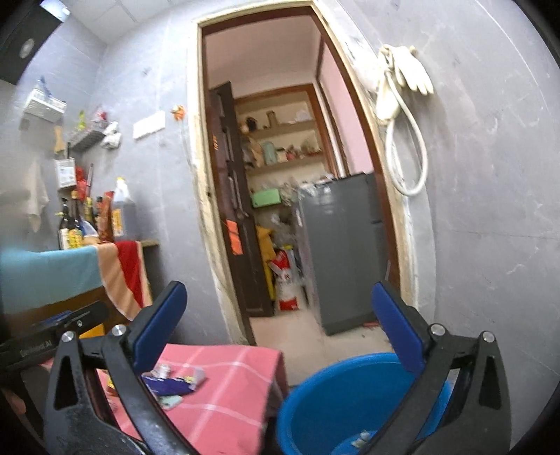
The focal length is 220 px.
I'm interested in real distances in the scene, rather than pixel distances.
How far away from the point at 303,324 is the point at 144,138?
4.620ft

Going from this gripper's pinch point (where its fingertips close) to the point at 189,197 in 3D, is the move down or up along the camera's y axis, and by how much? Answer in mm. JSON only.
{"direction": "up", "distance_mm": 129}

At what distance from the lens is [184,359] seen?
0.319 metres

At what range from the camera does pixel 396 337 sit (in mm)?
75

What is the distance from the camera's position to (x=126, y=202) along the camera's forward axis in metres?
0.610

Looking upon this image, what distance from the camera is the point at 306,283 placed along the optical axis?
5.009 feet

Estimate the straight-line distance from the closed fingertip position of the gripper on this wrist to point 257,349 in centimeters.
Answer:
27.9

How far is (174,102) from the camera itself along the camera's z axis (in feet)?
2.473

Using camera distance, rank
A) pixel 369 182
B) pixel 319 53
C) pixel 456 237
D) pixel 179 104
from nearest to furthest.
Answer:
pixel 456 237 < pixel 179 104 < pixel 369 182 < pixel 319 53

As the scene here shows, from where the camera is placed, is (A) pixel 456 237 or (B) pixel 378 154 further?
(B) pixel 378 154

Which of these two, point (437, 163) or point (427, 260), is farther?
point (427, 260)

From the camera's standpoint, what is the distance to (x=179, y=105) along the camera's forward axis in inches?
29.49

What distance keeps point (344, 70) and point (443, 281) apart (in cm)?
99.6

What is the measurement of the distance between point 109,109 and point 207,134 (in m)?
0.680

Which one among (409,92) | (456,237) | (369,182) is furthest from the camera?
(369,182)

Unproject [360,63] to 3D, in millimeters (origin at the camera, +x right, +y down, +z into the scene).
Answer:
(334, -631, 631)

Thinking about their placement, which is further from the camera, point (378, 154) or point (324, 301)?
point (324, 301)

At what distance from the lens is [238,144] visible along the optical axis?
1.599 metres

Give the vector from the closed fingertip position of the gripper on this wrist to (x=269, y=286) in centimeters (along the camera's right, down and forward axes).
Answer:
(-5.4, 46.9, 152.2)

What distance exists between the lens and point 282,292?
1.607m

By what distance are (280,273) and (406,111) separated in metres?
1.374

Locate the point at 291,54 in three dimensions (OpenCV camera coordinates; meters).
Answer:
(0.147, -1.649, 1.632)

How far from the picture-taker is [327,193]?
1.082 m

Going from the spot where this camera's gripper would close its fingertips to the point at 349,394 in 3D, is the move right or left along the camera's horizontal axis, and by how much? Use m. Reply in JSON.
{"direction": "right", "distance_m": 0.148}

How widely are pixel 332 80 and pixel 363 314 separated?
1721 mm

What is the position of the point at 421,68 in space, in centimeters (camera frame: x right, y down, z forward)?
(45.0, -47.7, 41.7)

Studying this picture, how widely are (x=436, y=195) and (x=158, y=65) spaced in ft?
4.576
